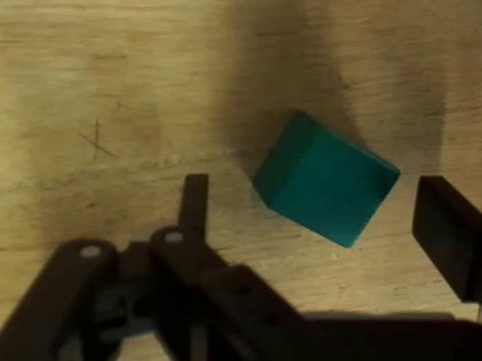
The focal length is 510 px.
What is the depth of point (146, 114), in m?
0.168
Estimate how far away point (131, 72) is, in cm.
16.4
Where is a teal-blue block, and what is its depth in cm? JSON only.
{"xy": [323, 182], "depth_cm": 16.0}
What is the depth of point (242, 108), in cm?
17.3
